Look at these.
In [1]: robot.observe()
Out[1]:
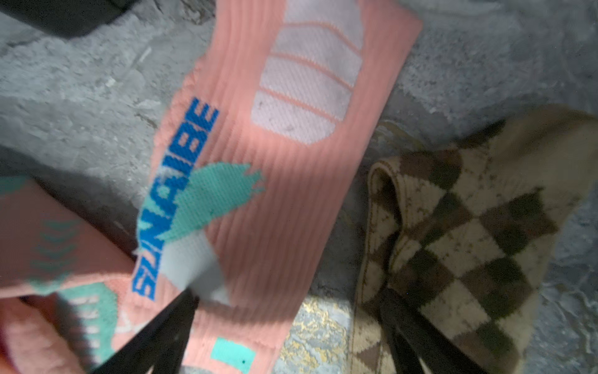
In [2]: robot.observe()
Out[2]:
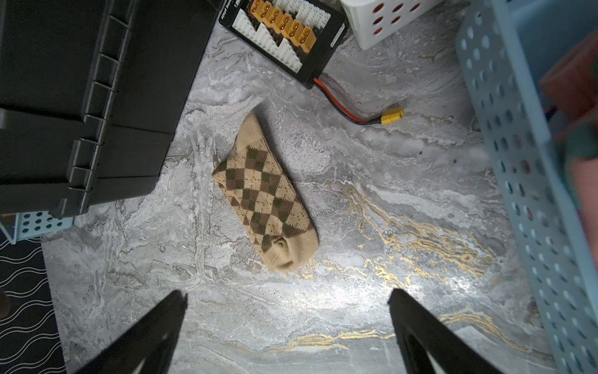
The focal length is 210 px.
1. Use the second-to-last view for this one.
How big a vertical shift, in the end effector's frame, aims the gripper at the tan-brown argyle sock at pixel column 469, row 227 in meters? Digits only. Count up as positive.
+0.025
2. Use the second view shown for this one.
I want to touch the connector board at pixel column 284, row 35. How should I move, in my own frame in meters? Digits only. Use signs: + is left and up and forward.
(+0.008, +0.120, +0.198)
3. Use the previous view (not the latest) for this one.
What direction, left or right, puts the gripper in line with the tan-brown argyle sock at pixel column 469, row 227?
right
